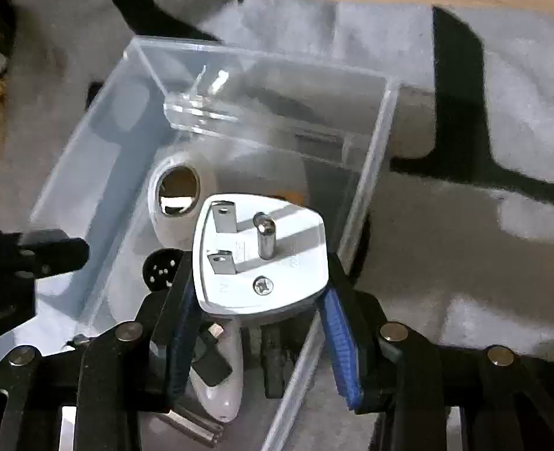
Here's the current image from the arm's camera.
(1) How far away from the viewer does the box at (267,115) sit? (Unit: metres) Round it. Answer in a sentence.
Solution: The box at (267,115) has a depth from the camera of 0.23m.
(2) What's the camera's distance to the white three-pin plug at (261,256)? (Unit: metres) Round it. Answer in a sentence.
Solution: The white three-pin plug at (261,256) appears at a camera distance of 0.11m.
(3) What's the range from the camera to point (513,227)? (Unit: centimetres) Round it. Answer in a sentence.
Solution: The camera sees point (513,227) at a depth of 20cm.
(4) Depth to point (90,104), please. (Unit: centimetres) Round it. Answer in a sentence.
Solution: Point (90,104) lies at roughly 28cm from the camera.
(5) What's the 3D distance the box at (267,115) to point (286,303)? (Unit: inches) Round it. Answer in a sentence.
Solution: The actual distance between the box at (267,115) and point (286,303) is close to 6in.
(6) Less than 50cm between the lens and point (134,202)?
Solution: Yes.
